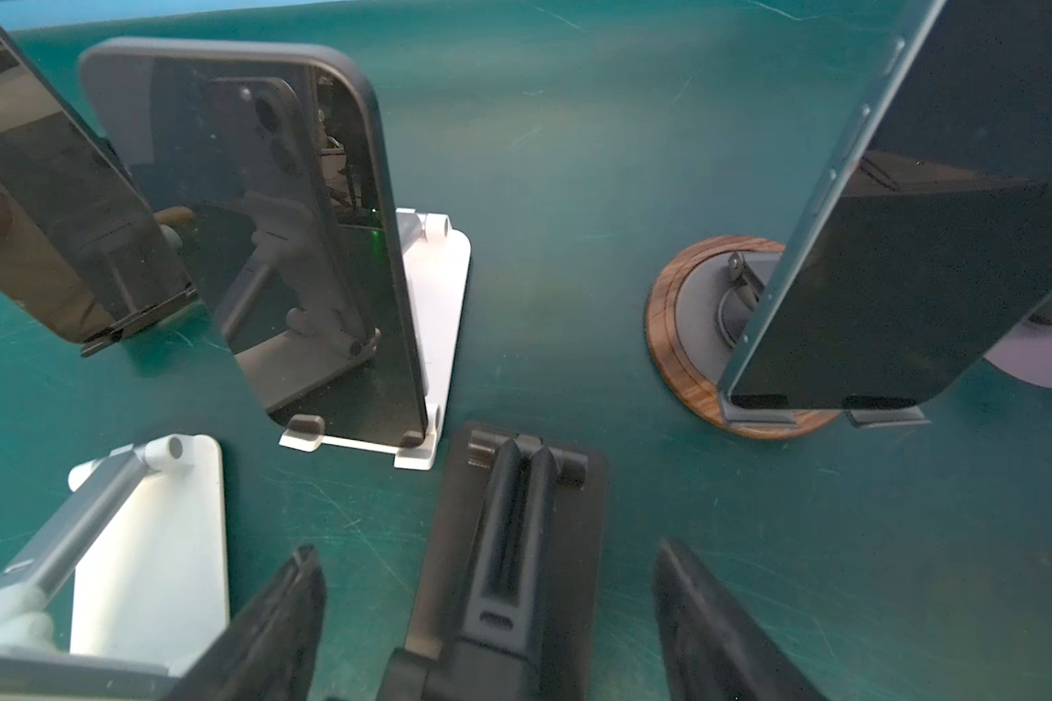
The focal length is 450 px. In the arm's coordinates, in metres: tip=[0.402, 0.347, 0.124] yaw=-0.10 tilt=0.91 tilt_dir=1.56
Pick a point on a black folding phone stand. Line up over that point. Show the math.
Black folding phone stand: pixel (486, 675)
Spot straight below the gripper: (491, 559)
Error right in the image ~ 0.000 m
Error up in the image ~ -0.022 m
Image right, in the arm's axes = (cos(yaw), sin(yaw)) = (cos(-0.10), sin(-0.10)) = (0.995, -0.100)
Image up, in the arm's axes = (-sin(yaw), cos(yaw)) = (0.100, 0.995)
Move = error right * image right + error up * image up = 0.000 * (0.995, -0.100) + (-0.022) * (0.100, 0.995) = (-0.002, -0.022) m
New position = tip + move = (0.402, 0.347) + (-0.002, -0.022) = (0.400, 0.325) m
Distance to move = sqrt((-0.002)**2 + (-0.022)**2) = 0.022 m
Lined up before moving (within 0.02 m)? 0.022 >= 0.02, so no
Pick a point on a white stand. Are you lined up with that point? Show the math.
White stand: pixel (437, 248)
Spot straight below the gripper: (491, 559)
Error right in the image ~ -0.028 m
Error up in the image ~ 0.133 m
Image right, in the arm's axes = (cos(yaw), sin(yaw)) = (cos(-0.10), sin(-0.10)) = (0.995, -0.100)
Image up, in the arm's axes = (-sin(yaw), cos(yaw)) = (0.100, 0.995)
Move = error right * image right + error up * image up = -0.028 * (0.995, -0.100) + 0.133 * (0.100, 0.995) = (-0.015, 0.135) m
New position = tip + move = (0.402, 0.347) + (-0.015, 0.135) = (0.387, 0.482) m
Distance to move = sqrt((-0.015)**2 + 0.135**2) = 0.136 m
Lined up (within 0.02 m)? 0.136 >= 0.02, so no
